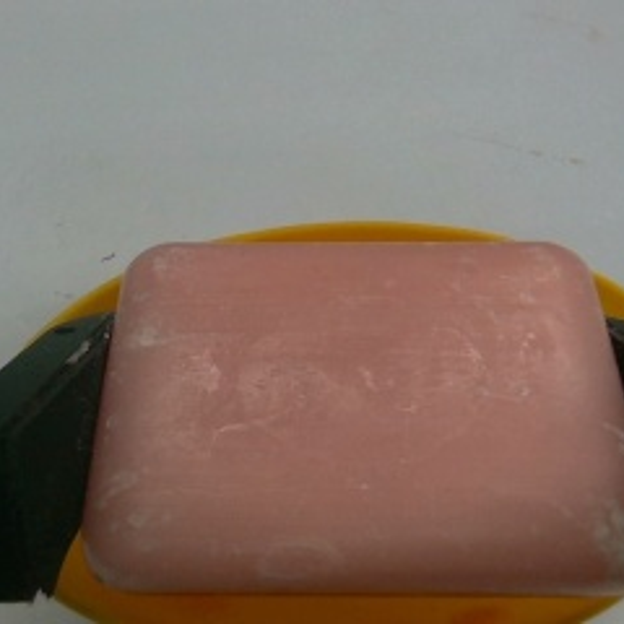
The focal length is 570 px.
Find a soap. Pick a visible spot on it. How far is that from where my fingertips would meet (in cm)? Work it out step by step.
Where the fingertips would meet: pixel (344, 349), depth ≈ 11.4 cm
Soap: pixel (362, 438), depth ≈ 7.2 cm
Ahead = object depth − fingertip depth = 7.2 − 11.4 = -4.2 cm
Right of the fingertips ≈ -0.1 cm
Down from the fingertips ≈ 0.8 cm
Distance = √(ahead² + right² + down²) = √((-4.2)² + (-0.1)² + 0.8²) = 4.3 cm
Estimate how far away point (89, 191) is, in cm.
18.1
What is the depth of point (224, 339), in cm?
7.8
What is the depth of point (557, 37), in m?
0.224
